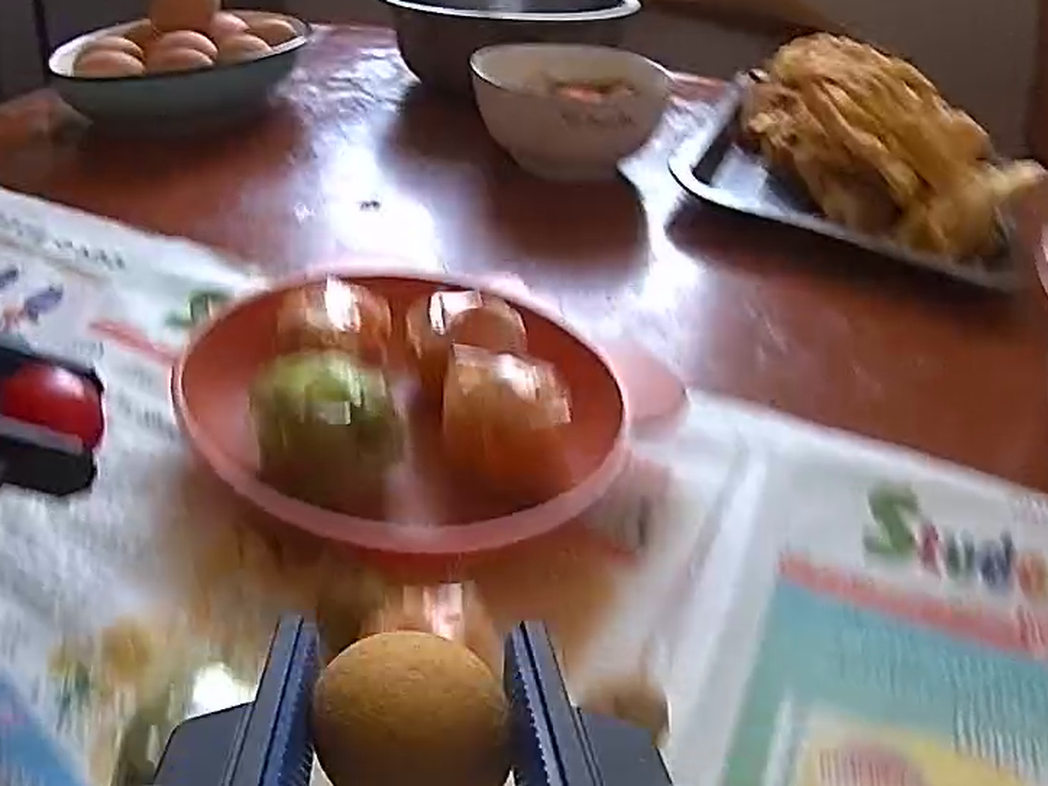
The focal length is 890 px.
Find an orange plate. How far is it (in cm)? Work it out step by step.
Location: (423, 484)
Opposite edges: (174, 400), (629, 431)
Size in the image = √((629 − 174)² + (431 − 400)²) = 456 px
Actual size ≈ 14.7 cm
Depth = focal length × actual size ÷ size in the image = 890 × 14.7 ÷ 456 = 28.7 cm
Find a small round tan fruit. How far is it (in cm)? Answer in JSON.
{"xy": [407, 705], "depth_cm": 10.5}
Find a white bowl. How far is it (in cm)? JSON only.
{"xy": [552, 138], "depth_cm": 45.2}
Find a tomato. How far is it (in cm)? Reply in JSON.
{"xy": [61, 398], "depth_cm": 21.3}
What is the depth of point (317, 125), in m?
0.558
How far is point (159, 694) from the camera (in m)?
0.226
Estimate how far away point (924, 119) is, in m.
0.409
